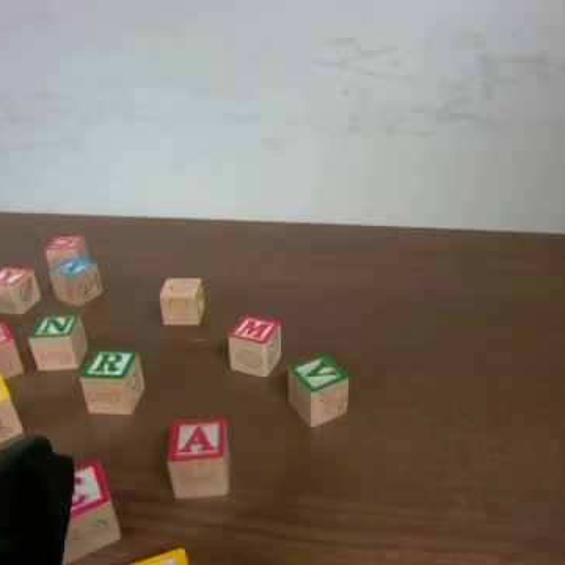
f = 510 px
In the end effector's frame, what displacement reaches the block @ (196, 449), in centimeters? 6.1 left; 12.7 down; 14.2 forward
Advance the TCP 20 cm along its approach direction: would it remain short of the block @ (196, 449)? no
